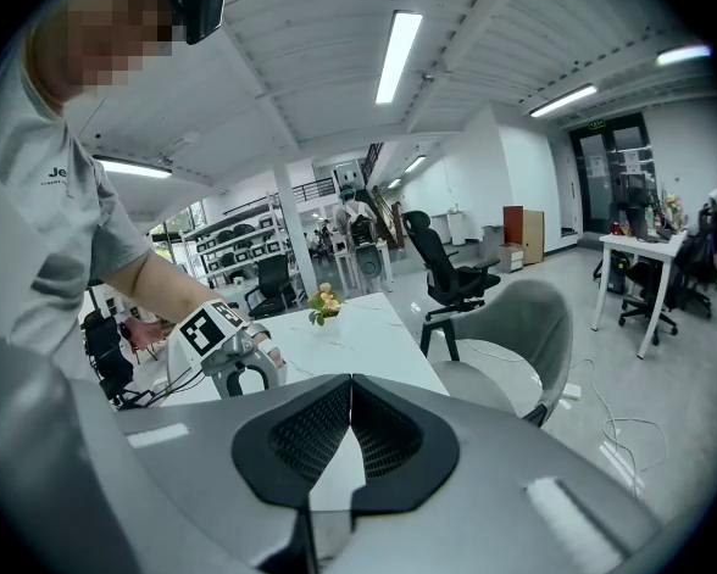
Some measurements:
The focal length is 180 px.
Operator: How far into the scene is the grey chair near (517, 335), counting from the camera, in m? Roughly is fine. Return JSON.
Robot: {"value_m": 0.52}
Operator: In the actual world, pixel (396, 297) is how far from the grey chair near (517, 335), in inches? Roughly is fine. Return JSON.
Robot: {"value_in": 87}
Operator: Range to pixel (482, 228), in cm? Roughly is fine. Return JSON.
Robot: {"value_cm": 284}
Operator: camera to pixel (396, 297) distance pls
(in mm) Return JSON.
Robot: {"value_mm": 2726}
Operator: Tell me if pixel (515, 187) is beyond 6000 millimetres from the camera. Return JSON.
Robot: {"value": false}
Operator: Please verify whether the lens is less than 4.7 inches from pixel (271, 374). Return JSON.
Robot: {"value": false}
